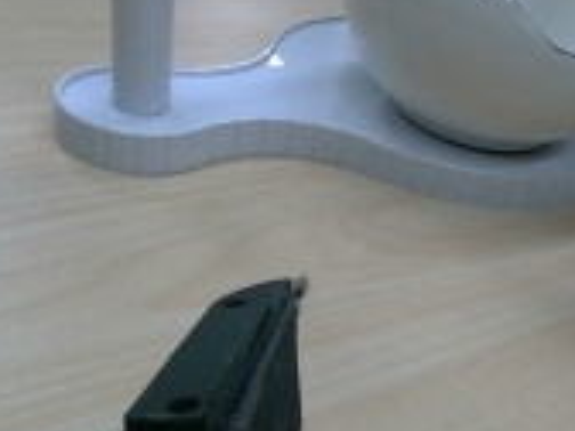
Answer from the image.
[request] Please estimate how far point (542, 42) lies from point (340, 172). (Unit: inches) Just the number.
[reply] 3.6
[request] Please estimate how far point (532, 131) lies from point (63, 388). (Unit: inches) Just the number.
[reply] 7.4
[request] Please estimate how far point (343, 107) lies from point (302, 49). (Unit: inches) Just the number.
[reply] 2.5
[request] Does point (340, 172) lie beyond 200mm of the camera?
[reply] yes
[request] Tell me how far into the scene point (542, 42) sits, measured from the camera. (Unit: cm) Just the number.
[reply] 24.8
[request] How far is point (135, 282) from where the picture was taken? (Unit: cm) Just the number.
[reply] 22.7
